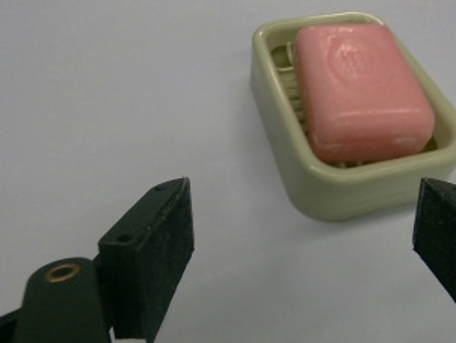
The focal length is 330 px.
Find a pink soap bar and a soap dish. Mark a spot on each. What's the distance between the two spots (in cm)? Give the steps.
Pink soap bar: at (367, 108), depth ≈ 14.3 cm
Soap dish: at (335, 191), depth ≈ 14.1 cm
Offset in the image plane ≈ 3.9 cm
Depth offset = 14.3 - 14.1 = 0.2 cm
Distance = √(offset in the image plane² + depth offset²) = √(3.9² + 0.2²) = 3.9 cm
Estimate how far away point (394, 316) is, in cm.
13.5
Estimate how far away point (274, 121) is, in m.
0.169
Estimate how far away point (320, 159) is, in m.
0.151
